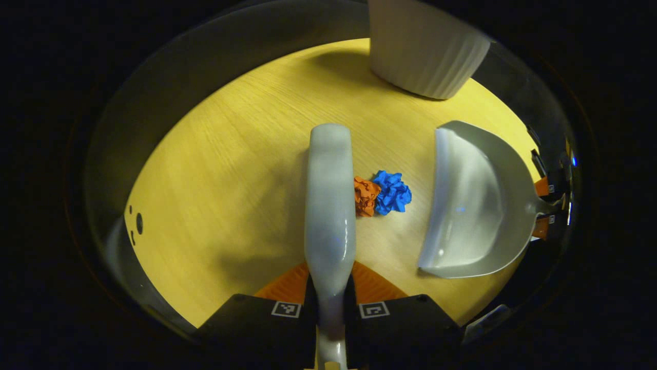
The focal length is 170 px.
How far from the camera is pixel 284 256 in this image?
15.1 centimetres

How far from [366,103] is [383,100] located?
2.7cm

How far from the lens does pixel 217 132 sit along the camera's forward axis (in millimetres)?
182

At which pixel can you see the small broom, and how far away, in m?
(330,206), 0.111 m

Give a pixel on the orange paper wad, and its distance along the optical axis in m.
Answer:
[365, 195], 0.137 m

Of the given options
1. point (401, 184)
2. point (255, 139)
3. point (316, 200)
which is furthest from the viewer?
point (255, 139)

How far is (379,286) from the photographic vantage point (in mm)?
92

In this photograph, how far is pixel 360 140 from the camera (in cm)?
17.6

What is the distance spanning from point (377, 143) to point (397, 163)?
0.035 m

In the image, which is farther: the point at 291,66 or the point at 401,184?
the point at 291,66

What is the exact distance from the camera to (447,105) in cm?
18.7

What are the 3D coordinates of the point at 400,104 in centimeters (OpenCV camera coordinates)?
(10.1, -13.5, 18.8)

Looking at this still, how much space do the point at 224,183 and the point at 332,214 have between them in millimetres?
142

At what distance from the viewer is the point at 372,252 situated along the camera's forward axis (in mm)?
151

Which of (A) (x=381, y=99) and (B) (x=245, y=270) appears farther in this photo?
(A) (x=381, y=99)

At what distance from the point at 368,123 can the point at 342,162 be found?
95 millimetres

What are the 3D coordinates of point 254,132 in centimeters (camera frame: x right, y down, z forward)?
(-9.3, -8.0, 18.0)

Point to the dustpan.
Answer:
(475, 206)

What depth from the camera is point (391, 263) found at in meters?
0.146

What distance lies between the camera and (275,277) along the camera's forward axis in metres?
0.146

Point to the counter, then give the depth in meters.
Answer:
(231, 169), 0.172 meters
